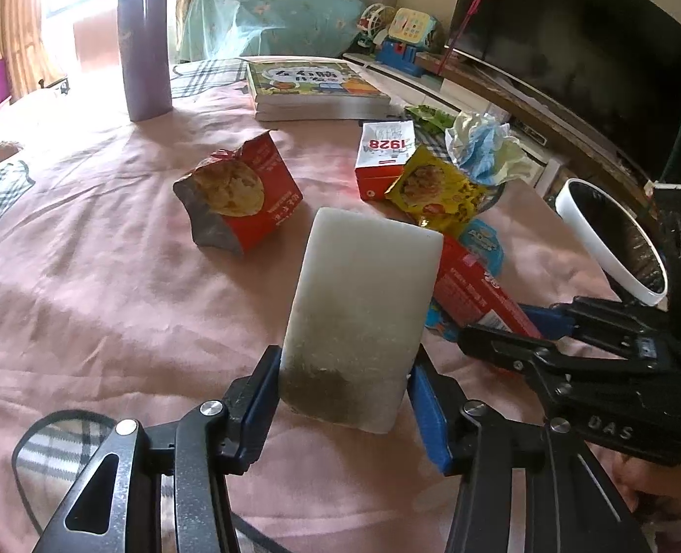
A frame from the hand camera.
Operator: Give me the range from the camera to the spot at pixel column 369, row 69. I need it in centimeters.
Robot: 123 centimeters or so.
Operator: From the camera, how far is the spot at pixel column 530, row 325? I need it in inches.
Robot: Maybe 6 inches.
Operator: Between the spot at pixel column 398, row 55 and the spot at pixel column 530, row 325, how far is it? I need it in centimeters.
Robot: My estimate is 149 centimeters.
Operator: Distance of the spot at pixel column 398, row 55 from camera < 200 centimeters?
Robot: Yes
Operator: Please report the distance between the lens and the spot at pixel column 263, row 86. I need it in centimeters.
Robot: Its depth is about 28 centimeters.
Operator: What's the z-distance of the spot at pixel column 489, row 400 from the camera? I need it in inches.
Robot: It's roughly 5 inches from the lens.
